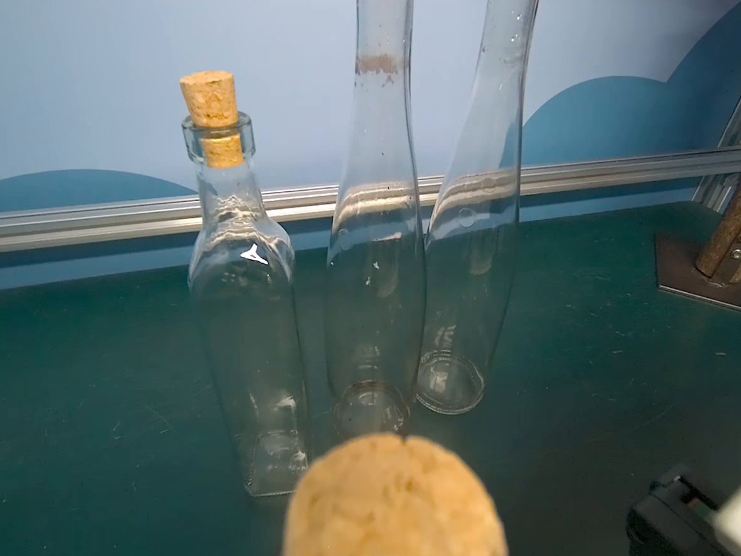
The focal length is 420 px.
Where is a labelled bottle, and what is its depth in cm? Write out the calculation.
Location: (242, 264)
Opposite edges: (190, 288), (293, 278)
Span in pixels = sqrt((293 - 190)**2 + (288 - 278)**2) = 103 px
Physical span ~ 5.0 cm
Depth = focal length * physical span / span in pixels = 420 * 5.0 / 103 = 20.4 cm
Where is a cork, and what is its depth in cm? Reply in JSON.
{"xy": [208, 88], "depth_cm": 17.6}
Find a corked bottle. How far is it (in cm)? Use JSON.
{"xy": [376, 245], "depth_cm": 24.7}
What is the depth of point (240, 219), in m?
0.207
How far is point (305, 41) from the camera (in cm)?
46.1
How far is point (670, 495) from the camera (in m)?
0.148
